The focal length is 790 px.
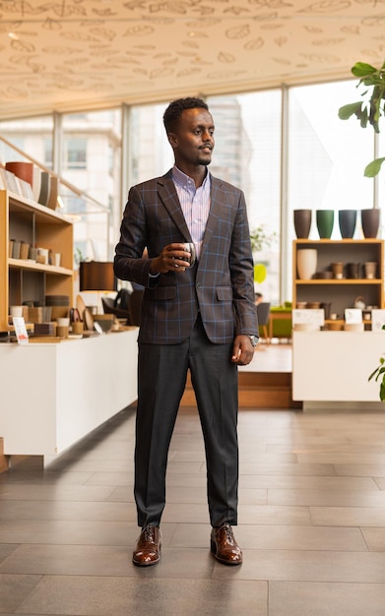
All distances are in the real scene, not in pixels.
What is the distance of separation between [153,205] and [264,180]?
36.8 feet

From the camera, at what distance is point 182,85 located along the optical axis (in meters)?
13.5

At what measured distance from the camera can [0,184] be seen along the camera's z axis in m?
4.53

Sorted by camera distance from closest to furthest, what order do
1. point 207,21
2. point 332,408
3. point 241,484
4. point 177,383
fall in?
point 177,383 → point 241,484 → point 332,408 → point 207,21

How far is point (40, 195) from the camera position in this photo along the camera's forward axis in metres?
5.26

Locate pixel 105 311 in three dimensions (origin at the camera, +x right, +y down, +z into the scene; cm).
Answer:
(-100, 4, 917)

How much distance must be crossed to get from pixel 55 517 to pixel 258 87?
37.7 ft

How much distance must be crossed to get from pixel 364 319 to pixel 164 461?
4.38 metres

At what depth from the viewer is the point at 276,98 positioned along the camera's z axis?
13609mm

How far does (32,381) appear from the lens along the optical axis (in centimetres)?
410

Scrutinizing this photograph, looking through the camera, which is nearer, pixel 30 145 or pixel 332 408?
pixel 332 408

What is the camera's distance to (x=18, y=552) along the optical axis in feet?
8.96

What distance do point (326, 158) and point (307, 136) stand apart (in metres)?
0.52

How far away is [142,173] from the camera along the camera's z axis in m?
14.3

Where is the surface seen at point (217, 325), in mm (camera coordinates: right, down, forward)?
(80, 56, 2580)

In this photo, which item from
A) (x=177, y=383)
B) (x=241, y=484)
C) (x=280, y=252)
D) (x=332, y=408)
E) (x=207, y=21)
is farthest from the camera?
(x=280, y=252)

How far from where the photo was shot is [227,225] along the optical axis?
8.63ft

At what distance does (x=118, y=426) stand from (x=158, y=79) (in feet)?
28.5

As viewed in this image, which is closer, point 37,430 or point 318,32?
point 37,430

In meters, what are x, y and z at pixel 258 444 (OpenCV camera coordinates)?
(0.41, 0.85, 4.95)

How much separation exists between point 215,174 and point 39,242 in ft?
27.8

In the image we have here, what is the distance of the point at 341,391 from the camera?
645 centimetres

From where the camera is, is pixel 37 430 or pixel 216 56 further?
pixel 216 56
